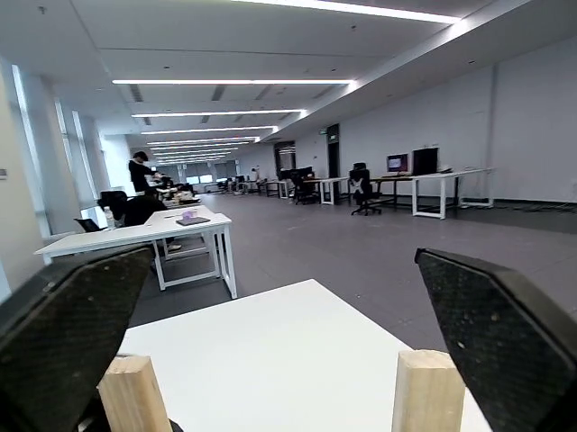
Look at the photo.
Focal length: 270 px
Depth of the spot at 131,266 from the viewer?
about 0.084 m

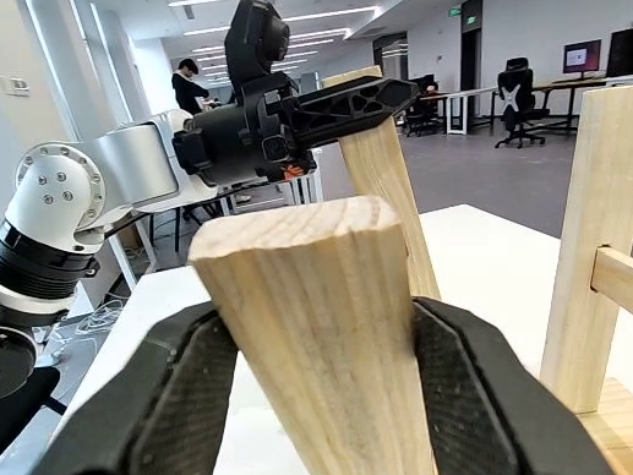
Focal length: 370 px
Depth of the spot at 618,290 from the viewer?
about 0.200 m

